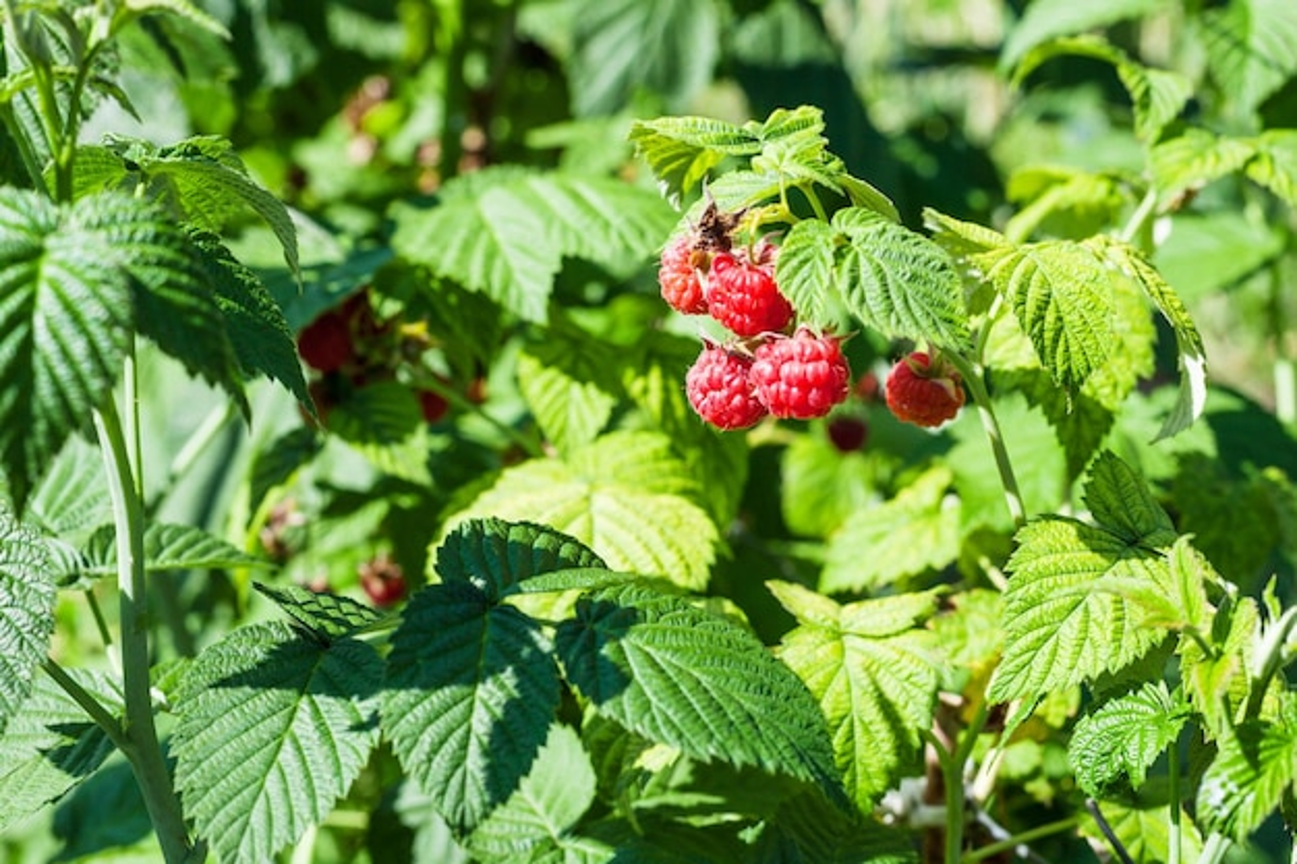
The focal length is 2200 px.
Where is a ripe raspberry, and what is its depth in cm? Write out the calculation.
Pixel: (800, 376)
Endpoints: (753, 378), (850, 371)
Size in pixels = sqrt((850 - 753)^2 + (378 - 371)^2) = 97 px
True size ≈ 1.9 cm
Depth = focal length * true size / size in pixels = 2200 * 1.9 / 97 = 43.1 cm
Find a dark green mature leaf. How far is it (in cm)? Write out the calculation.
Pixel: (695, 684)
Endpoints: (570, 620), (840, 782)
Size in pixels = sqrt((840 - 570)^2 + (782 - 620)^2) = 315 px
True size ≈ 5.9 cm
Depth = focal length * true size / size in pixels = 2200 * 5.9 / 315 = 41.2 cm
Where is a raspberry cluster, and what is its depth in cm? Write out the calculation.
Pixel: (755, 328)
Endpoints: (688, 233), (800, 419)
Size in pixels = sqrt((800 - 688)^2 + (419 - 233)^2) = 217 px
True size ≈ 4.3 cm
Depth = focal length * true size / size in pixels = 2200 * 4.3 / 217 = 43.6 cm
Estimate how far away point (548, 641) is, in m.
0.411
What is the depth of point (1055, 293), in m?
0.441
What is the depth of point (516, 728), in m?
0.396
